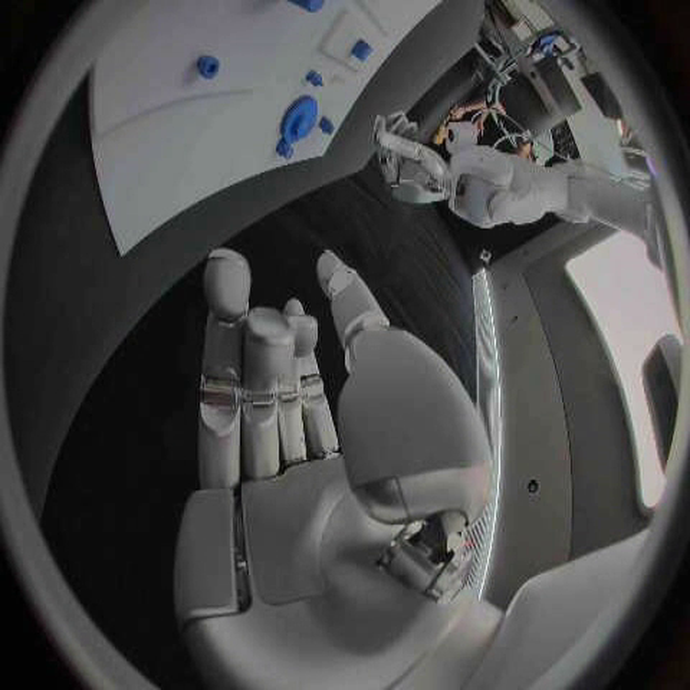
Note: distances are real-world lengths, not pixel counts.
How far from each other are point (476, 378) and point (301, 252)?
1595 millimetres

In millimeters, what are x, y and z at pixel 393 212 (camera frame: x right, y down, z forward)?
(433, -859, 1392)

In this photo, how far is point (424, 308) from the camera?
1239 mm

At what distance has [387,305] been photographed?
1.01 meters

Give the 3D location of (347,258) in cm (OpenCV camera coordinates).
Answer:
(3.9, -34.7, 92.8)

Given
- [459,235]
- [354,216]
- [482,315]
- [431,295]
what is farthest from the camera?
[459,235]

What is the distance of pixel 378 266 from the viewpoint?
3.482 ft

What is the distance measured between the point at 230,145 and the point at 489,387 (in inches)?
71.43

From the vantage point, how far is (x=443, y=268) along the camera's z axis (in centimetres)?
169.0

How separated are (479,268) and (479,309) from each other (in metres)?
0.89

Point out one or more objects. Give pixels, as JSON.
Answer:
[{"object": "board", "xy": [217, 130]}]

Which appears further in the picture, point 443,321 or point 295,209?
point 443,321

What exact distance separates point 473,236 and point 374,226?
209.5 centimetres

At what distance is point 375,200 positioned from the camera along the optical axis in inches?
50.52

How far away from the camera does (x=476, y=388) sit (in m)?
1.36

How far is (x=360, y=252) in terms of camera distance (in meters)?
1.00

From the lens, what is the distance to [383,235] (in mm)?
1193
